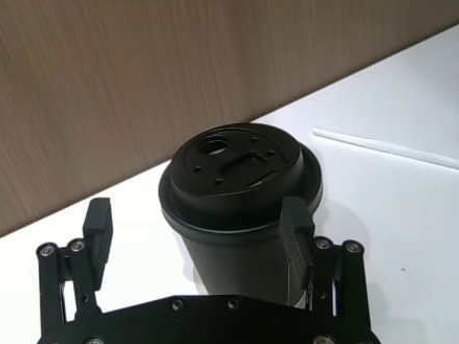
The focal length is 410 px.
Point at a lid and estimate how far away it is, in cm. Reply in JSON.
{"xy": [225, 184], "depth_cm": 19.1}
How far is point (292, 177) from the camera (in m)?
0.190
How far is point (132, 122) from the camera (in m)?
0.398
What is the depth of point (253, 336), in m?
0.110
